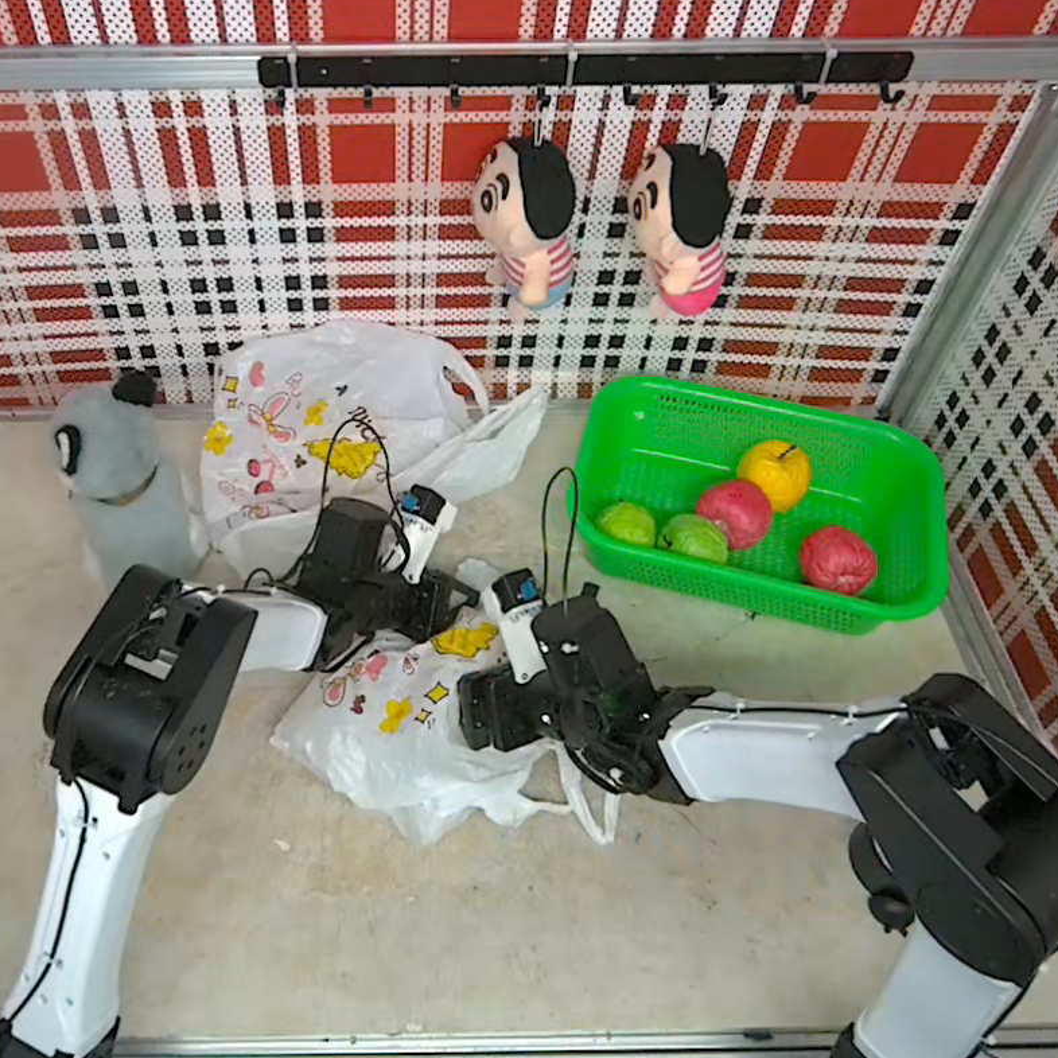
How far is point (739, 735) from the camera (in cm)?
61.8
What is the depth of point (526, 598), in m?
0.847
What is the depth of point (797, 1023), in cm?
80.8
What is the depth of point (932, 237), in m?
1.089
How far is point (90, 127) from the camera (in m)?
0.983
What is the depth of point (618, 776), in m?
0.714
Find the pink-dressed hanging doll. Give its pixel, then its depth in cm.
(680, 201), 94.0 cm
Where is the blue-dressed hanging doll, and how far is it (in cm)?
(525, 191), 92.5 cm
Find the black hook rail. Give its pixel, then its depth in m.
(800, 74), 0.903 m
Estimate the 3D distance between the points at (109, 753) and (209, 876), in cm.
32.9
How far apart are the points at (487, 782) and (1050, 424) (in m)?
0.685
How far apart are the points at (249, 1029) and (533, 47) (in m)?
0.897
